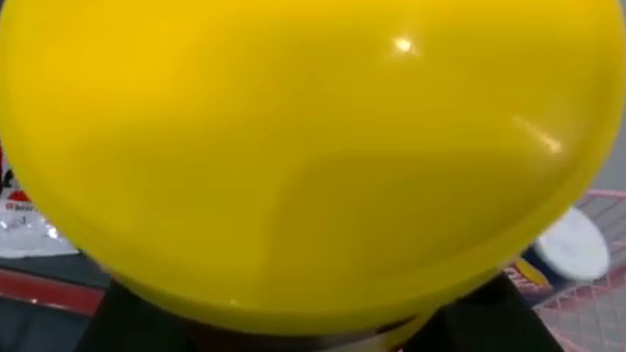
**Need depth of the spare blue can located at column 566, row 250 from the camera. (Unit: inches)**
I'd say 16.1 in.

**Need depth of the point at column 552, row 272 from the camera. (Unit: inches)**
I'd say 16.0 in.

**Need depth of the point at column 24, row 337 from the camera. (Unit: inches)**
I'd say 37.7 in.

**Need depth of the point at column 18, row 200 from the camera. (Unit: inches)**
I'd say 25.9 in.

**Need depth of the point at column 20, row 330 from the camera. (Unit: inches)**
I'd say 37.9 in.

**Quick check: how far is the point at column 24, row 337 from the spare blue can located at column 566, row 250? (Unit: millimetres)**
About 999 mm apart.

